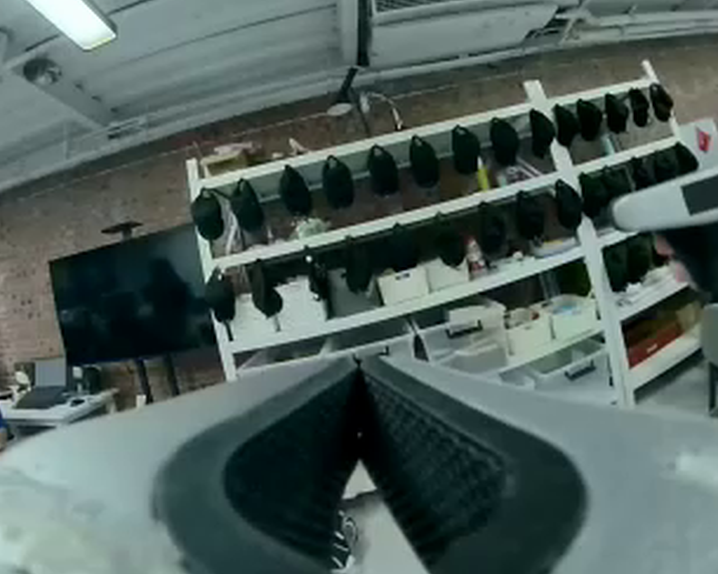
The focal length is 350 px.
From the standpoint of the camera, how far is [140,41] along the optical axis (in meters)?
1.618

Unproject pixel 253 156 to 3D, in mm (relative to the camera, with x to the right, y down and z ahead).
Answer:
(-591, -699, 1813)

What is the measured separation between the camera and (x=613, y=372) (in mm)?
1730

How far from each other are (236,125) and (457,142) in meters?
1.618

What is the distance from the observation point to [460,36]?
1909 millimetres

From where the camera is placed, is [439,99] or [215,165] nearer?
[215,165]

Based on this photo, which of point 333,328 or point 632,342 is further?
point 632,342

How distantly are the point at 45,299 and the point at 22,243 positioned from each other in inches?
22.09

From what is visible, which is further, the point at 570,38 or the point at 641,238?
the point at 570,38

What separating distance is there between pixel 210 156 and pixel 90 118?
1.309 m

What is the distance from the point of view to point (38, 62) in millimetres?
1126

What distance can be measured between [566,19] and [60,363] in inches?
172.83

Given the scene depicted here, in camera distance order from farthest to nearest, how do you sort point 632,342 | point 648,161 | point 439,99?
point 439,99
point 632,342
point 648,161

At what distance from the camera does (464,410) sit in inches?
3.41

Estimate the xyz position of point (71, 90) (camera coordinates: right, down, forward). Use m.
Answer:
(-2.003, -1.211, 1.765)

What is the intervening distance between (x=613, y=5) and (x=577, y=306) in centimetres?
271.2

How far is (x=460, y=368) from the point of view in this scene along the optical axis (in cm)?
171.1

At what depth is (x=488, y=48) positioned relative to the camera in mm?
2130

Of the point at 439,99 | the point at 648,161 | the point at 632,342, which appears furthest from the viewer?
the point at 439,99

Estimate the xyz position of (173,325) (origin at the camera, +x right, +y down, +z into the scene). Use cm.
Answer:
(-105.4, 26.3, 196.1)

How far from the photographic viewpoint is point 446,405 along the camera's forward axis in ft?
0.296

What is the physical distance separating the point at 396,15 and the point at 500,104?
3.557 feet

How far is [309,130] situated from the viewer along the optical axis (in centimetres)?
229.5
